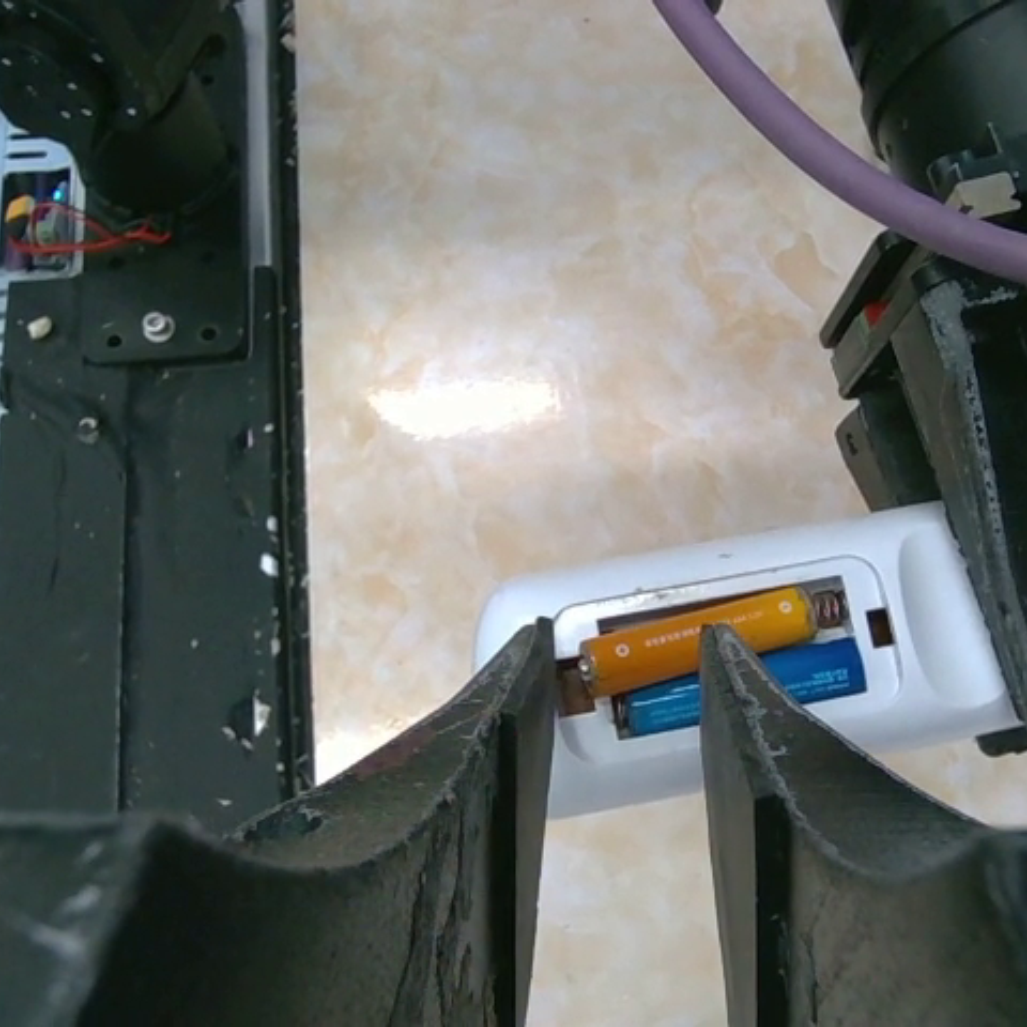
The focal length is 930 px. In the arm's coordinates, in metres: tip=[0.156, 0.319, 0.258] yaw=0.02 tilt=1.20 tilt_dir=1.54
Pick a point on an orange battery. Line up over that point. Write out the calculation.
Orange battery: pixel (640, 653)
Where the gripper would land: (621, 655)
Error right in the picture ~ 0.004 m
Error up in the picture ~ 0.000 m
Picture right, in the arm's axes = (cos(yaw), sin(yaw)) = (cos(0.02), sin(0.02)) = (1.000, 0.020)
Picture up, in the arm's axes = (-sin(yaw), cos(yaw)) = (-0.020, 1.000)
Move = error right * picture right + error up * picture up = 0.004 * (1.000, 0.020) + 0.000 * (-0.020, 1.000) = (0.004, 0.000) m
Goal = tip + move = (0.156, 0.319) + (0.004, 0.000) = (0.160, 0.319) m
Distance to move = sqrt(0.004**2 + 0.000**2) = 0.004 m
Lined up to begin with (within 0.02 m)? 0.004 < 0.02, so yes
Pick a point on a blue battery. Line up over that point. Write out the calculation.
Blue battery: pixel (818, 672)
Where the gripper would land: (621, 655)
Error right in the picture ~ 0.035 m
Error up in the picture ~ -0.002 m
Picture right, in the arm's axes = (cos(yaw), sin(yaw)) = (cos(0.02), sin(0.02)) = (1.000, 0.020)
Picture up, in the arm's axes = (-sin(yaw), cos(yaw)) = (-0.020, 1.000)
Move = error right * picture right + error up * picture up = 0.035 * (1.000, 0.020) + (-0.002) * (-0.020, 1.000) = (0.035, -0.001) m
Goal = tip + move = (0.156, 0.319) + (0.035, -0.001) = (0.191, 0.318) m
Distance to move = sqrt(0.035**2 + (-0.001)**2) = 0.035 m
Lined up to begin with (within 0.02 m)? 0.035 >= 0.02, so no
